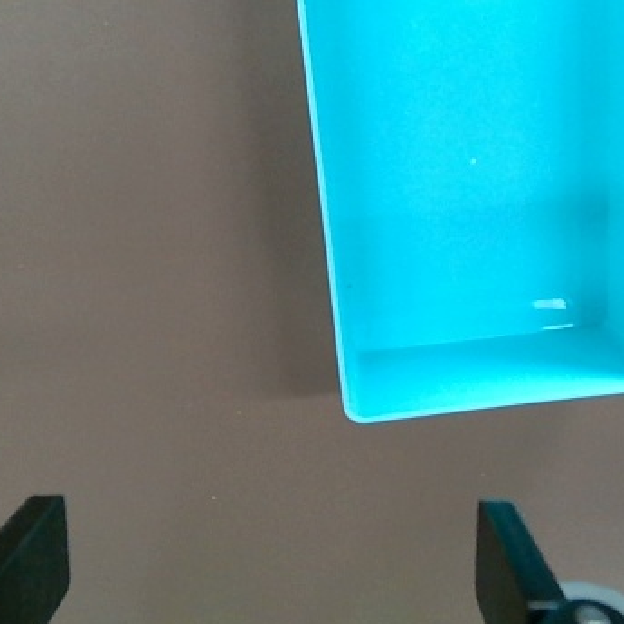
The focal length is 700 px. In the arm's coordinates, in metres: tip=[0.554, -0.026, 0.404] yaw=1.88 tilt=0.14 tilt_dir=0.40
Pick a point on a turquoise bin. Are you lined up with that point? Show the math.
Turquoise bin: at (498, 64)
Spot straight below the gripper: (298, 206)
Offset right in the picture: about 0.154 m
Offset up in the picture: about 0.107 m
Picture right, in the arm's axes = (cos(yaw), sin(yaw)) = (cos(1.88), sin(1.88)) = (-0.304, 0.953)
Picture up, in the arm's axes = (-sin(yaw), cos(yaw)) = (-0.953, -0.304)
Move = offset right * picture right + offset up * picture up = 0.154 * (-0.304, 0.953) + 0.107 * (-0.953, -0.304) = (-0.149, 0.114) m
Target = tip + move = (0.554, -0.026) + (-0.149, 0.114) = (0.405, 0.088) m
Length of the move = sqrt((-0.149)^2 + 0.114^2) = 0.188 m
Lined up (within 0.02 m)? 0.188 >= 0.02, so no
